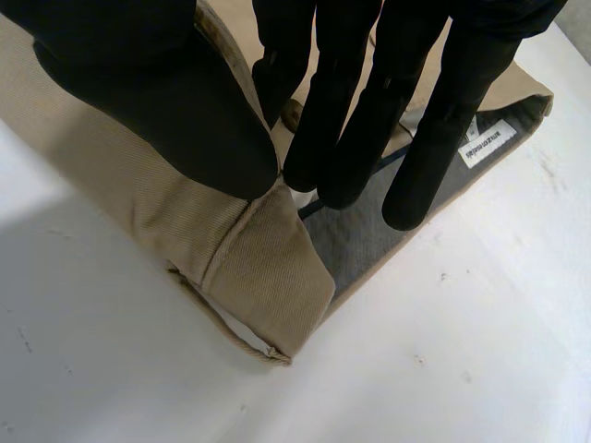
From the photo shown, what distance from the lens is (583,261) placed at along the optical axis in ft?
0.993

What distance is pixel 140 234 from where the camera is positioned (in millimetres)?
137

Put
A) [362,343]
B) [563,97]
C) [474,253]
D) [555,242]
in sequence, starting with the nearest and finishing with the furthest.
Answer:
[362,343] → [474,253] → [555,242] → [563,97]

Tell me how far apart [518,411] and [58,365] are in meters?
0.229

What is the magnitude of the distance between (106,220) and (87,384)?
58 millimetres

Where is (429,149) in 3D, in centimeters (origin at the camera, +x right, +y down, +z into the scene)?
(4.4, -2.2, 11.7)

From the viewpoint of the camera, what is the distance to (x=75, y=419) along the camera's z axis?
11.3cm

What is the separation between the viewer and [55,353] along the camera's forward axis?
0.117 meters

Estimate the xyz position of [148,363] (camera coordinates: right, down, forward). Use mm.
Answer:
(-51, 51, 128)

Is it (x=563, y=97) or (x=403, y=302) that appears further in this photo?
(x=563, y=97)

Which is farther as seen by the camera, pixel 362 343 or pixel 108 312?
pixel 362 343

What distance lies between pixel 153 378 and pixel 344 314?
0.088 meters

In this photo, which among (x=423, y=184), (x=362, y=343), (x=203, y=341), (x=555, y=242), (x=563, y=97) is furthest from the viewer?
(x=563, y=97)

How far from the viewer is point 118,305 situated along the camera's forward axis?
13.0cm

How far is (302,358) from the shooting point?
156mm

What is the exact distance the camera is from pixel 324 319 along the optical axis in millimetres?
168

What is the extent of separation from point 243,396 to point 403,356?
8.5 centimetres

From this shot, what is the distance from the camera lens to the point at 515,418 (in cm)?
20.0

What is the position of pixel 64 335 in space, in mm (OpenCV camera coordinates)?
(-76, 39, 120)

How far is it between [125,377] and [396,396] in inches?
4.70

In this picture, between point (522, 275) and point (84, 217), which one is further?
point (522, 275)

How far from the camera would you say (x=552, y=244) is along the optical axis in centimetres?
29.1

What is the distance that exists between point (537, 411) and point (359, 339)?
130mm
